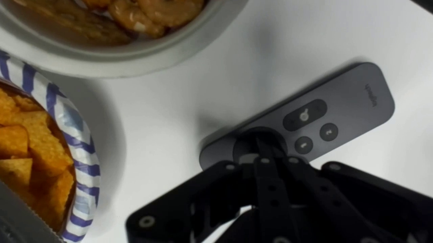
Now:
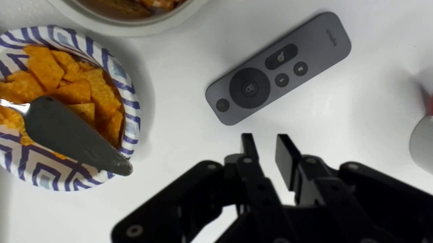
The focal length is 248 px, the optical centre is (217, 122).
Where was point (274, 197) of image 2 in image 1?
on the gripper
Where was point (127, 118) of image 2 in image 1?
[78, 189]
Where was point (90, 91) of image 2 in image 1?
[27, 141]
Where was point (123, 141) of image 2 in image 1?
[70, 223]
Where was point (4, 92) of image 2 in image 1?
out of view
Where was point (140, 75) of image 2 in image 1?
[108, 120]
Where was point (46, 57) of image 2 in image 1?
out of view
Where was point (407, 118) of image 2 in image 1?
out of view
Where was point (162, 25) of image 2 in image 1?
[146, 65]
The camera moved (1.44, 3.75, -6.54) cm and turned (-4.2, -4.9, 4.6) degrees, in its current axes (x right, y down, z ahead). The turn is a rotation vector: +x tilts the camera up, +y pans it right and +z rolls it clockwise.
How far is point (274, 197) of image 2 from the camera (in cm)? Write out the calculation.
Match in image 1: it moves with the camera, so can't triangulate
Depth: about 9.2 cm
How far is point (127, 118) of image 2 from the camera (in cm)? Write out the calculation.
Match in image 1: (78, 189)
Lens distortion: small
Corrected for the turn = (78, 189) rotated by (4.2, 4.9, -4.6) degrees = (111, 177)
Shift in y = 177 - 118 = 59 px
Pixels from centre = 177 - 122 = 55 px
Depth = (focal length * move down - pixels from centre * move ahead) / shift = (248 * 3.75 - 55 * (-6.54)) / 59 = (930 - (-359.7)) / 59 = 1289.7 / 59 = 21.9 cm
